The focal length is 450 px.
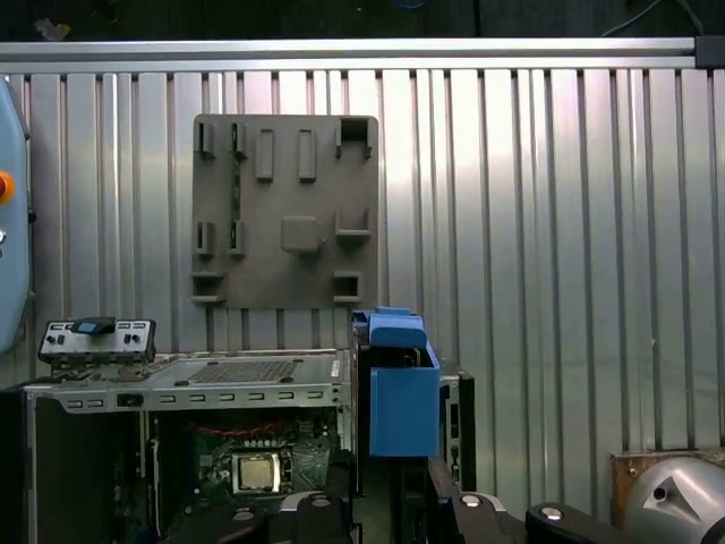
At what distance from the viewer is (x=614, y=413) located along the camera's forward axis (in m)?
0.520

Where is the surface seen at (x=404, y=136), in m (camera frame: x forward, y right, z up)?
(0.515, 0.048, 0.162)

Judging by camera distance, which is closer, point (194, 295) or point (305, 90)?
point (194, 295)

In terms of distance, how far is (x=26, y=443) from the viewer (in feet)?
1.083

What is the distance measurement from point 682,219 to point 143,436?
660mm

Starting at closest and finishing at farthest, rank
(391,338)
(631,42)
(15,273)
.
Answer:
1. (391,338)
2. (15,273)
3. (631,42)

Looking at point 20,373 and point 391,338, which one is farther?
point 20,373

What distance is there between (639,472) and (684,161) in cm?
36.7

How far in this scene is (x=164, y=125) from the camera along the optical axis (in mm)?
503

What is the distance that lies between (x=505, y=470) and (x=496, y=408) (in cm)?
7.4

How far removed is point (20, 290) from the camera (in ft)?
1.488

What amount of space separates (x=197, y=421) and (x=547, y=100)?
1.765 ft

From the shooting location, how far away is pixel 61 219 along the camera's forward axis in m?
0.497

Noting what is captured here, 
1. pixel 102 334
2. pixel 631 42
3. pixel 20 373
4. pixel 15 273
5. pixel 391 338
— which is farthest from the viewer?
pixel 631 42

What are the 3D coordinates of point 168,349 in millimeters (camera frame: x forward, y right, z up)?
(500, -219, -81)

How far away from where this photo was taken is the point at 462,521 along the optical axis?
0.331 ft

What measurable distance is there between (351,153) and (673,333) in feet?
1.417

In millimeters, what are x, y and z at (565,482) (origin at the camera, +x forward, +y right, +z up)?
(518, 237, -239)

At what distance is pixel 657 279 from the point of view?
1.718 feet

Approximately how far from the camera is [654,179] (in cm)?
52.6

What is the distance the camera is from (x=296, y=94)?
509 mm

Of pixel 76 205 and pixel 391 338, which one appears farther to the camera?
pixel 76 205

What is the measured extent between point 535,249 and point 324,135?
0.274m
